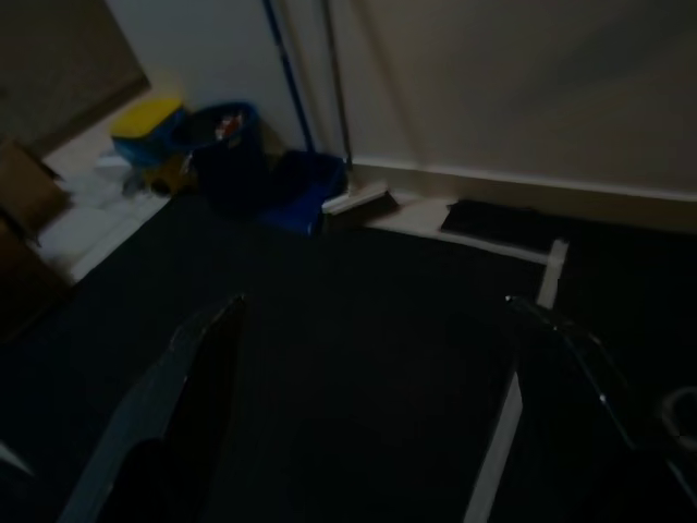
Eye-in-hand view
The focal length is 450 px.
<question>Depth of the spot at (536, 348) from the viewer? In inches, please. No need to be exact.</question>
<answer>Depth: 4 inches.</answer>
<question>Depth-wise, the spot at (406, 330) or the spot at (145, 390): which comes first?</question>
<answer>The spot at (145, 390) is in front.</answer>
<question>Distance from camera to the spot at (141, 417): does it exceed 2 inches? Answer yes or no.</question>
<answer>Yes</answer>
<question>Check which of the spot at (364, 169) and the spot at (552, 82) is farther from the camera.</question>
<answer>the spot at (364, 169)</answer>
